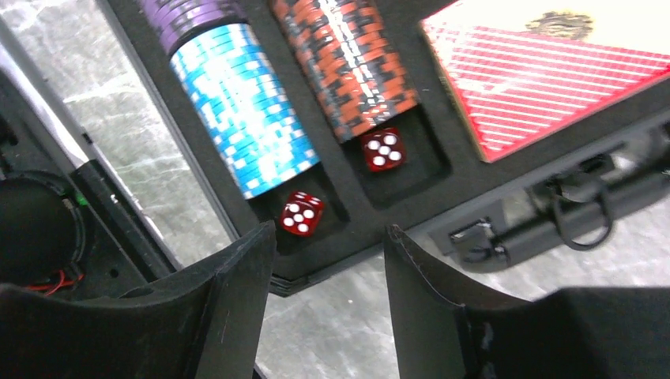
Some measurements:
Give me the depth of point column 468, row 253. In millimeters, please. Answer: It's roughly 188 mm from the lens.
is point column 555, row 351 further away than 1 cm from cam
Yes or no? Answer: Yes
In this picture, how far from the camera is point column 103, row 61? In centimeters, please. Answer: The camera is 21 cm from point column 103, row 61.
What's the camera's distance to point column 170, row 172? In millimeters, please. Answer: Close to 217 mm.
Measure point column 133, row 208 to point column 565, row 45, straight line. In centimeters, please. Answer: It's about 25 cm.
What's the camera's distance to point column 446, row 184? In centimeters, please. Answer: Close to 15 cm.
